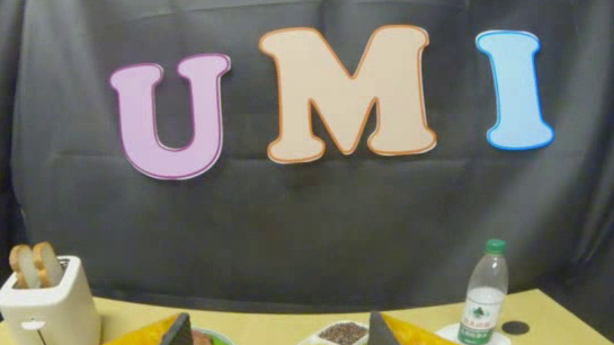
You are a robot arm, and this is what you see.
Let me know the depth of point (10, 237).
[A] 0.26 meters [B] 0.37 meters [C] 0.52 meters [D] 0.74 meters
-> [D]
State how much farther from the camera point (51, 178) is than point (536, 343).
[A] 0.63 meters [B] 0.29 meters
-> [B]
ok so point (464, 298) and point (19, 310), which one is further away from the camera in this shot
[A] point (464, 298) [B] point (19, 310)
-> [A]
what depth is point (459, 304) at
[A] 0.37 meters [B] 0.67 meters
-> [B]
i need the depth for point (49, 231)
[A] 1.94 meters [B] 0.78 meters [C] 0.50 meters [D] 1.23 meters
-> [B]
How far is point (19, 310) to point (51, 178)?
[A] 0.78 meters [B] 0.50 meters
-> [B]
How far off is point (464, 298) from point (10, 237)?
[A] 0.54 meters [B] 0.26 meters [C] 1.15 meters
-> [C]
